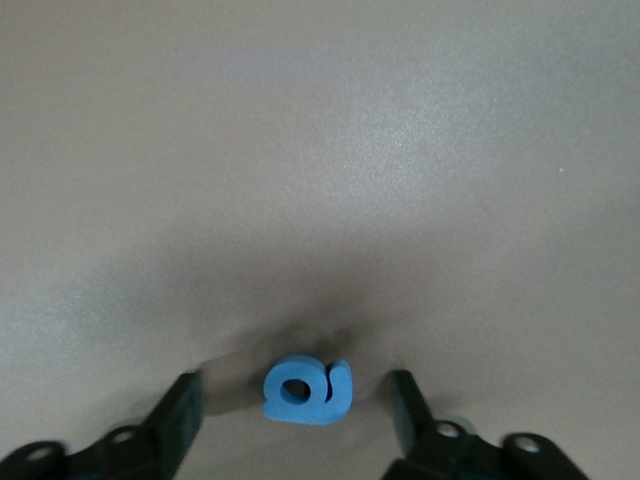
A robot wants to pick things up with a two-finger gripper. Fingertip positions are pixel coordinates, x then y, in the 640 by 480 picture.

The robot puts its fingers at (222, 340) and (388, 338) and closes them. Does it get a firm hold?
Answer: No

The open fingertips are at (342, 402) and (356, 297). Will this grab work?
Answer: No

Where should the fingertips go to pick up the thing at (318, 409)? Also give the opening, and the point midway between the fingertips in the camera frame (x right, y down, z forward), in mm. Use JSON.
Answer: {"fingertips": [[305, 444], [310, 327]], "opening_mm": 46, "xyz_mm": [-6, 55, 146]}

